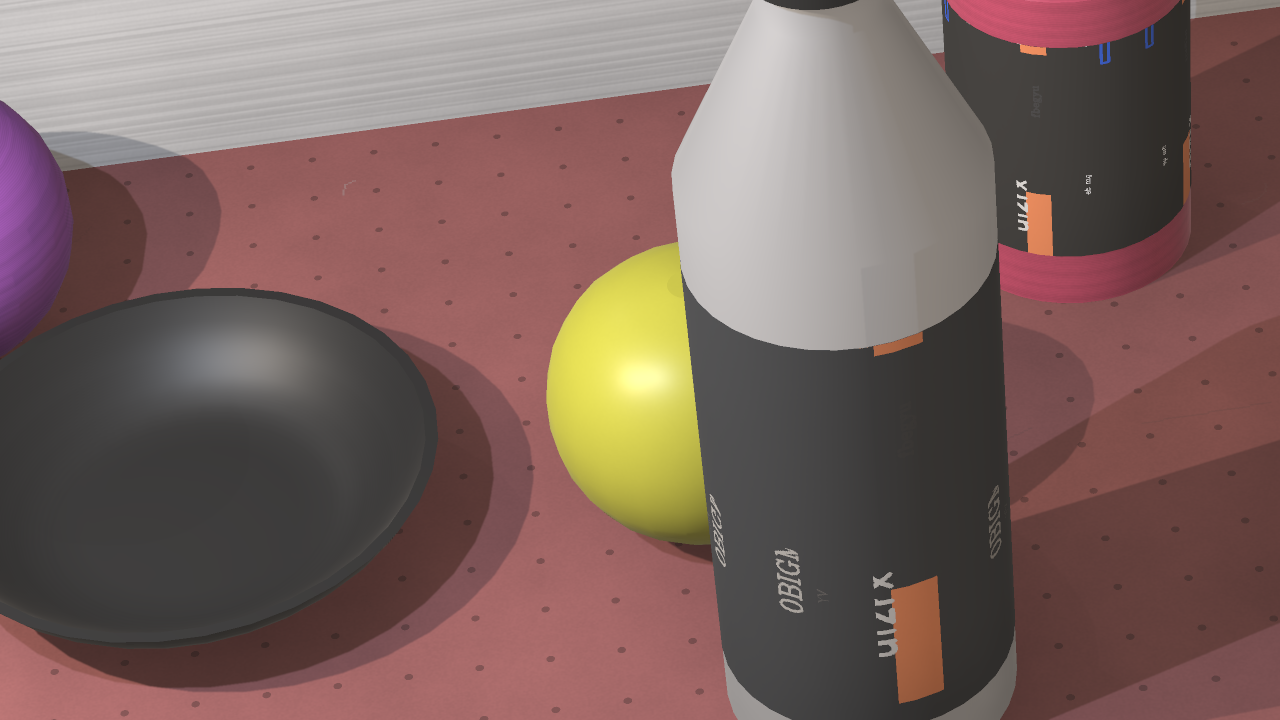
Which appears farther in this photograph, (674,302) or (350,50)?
(350,50)

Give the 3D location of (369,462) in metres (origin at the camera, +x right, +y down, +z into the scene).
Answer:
(-0.064, 0.024, 1.003)

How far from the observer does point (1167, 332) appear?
1026mm

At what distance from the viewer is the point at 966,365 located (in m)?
0.859

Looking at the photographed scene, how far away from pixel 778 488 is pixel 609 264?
0.202 m

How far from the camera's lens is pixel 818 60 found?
0.817 meters

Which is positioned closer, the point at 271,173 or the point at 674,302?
the point at 674,302

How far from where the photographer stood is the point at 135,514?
1.004m

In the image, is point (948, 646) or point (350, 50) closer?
point (948, 646)

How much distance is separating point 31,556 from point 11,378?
1.95 inches

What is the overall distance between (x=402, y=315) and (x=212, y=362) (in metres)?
0.053

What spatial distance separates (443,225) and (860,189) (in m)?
0.274

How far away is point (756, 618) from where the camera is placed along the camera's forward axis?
0.905m

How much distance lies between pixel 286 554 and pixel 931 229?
22.3cm

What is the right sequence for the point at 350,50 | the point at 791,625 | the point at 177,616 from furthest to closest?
the point at 350,50
the point at 177,616
the point at 791,625

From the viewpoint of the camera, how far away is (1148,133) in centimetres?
101.0

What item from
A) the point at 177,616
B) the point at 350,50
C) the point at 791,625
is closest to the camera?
the point at 791,625

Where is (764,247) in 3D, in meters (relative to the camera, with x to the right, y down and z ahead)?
(0.024, -0.022, 0.831)

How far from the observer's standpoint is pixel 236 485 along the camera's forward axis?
1.009m

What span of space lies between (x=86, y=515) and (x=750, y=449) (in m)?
0.206

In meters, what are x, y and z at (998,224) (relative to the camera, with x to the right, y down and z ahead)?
(0.087, -0.033, 1.030)

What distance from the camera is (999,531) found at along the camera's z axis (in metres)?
0.901

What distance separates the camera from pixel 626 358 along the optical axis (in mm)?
946
